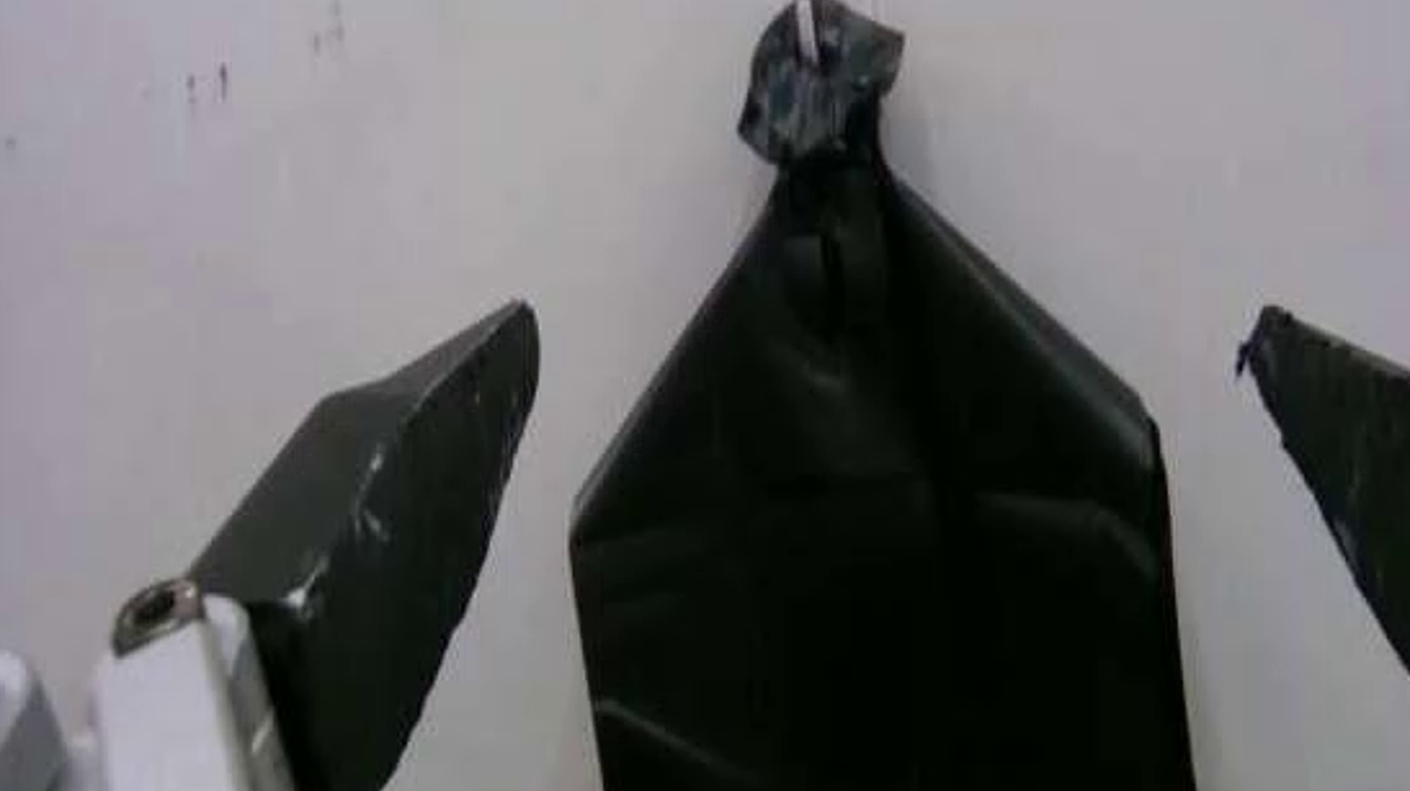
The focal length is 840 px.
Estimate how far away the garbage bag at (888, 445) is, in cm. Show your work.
Physical size ~ 26.8 cm
Edge pixels: (589, 479), (1147, 417)
Size in the image = sqrt((1147 - 589)**2 + (479 - 417)**2) = 561 px
Depth = focal length * physical size / size in the image = 840 * 26.8 / 561 = 40.1 cm
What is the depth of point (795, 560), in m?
0.43
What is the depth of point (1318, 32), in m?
0.36
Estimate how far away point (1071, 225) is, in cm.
39.6
